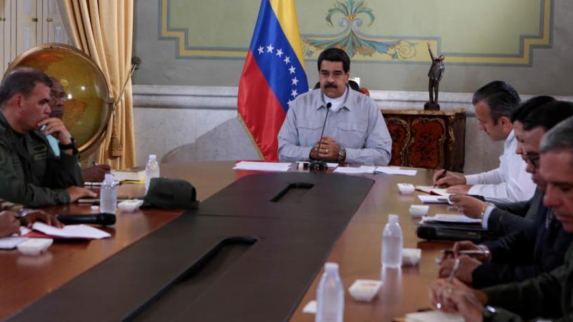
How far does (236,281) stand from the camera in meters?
2.11

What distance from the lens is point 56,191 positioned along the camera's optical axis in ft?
10.5

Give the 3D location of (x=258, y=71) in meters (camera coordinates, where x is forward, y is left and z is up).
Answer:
(6.04, 0.21, 0.67)

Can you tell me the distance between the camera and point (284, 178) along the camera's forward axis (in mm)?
4016

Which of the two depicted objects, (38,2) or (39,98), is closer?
(39,98)

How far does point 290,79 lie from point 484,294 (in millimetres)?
4292

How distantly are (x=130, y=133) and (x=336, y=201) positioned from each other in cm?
361

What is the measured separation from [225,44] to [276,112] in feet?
3.60

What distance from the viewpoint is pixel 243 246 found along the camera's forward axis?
2607 mm

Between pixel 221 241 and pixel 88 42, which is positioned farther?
pixel 88 42

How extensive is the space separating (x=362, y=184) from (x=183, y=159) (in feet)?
11.0

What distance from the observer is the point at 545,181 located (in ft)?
5.95

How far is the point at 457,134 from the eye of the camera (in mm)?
6199

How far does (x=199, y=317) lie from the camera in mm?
1820

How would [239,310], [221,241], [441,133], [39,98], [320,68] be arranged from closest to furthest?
[239,310], [221,241], [39,98], [320,68], [441,133]

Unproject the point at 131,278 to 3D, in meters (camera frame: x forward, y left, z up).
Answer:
(2.13, 0.41, -0.31)

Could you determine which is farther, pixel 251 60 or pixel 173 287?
pixel 251 60

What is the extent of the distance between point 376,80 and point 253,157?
124 centimetres

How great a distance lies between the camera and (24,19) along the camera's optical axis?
5891mm

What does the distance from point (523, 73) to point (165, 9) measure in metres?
2.98

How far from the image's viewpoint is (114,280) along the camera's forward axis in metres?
2.11

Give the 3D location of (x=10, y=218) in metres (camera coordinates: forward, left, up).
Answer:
(2.49, 0.85, -0.18)

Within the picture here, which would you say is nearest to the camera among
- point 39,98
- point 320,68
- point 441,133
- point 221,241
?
point 221,241
